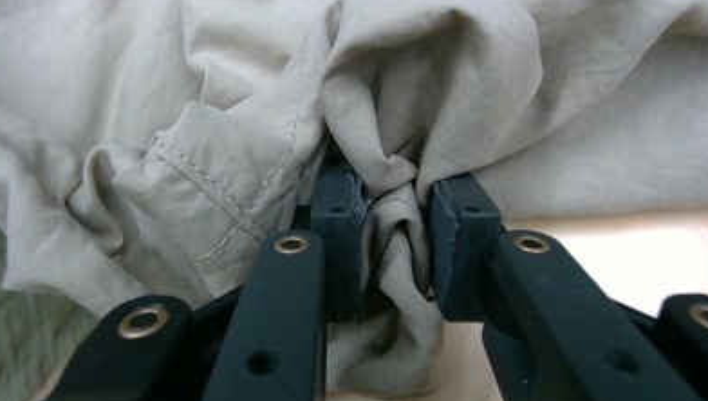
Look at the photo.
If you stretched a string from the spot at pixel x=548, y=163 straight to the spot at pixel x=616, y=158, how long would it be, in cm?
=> 2.2 centimetres
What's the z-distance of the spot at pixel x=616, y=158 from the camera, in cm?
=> 12.3 centimetres
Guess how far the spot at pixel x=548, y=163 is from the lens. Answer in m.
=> 0.123 metres
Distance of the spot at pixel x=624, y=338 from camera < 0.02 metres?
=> nope
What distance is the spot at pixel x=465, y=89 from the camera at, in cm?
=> 9.2 centimetres
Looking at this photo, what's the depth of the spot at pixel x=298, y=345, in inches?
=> 2.1 inches
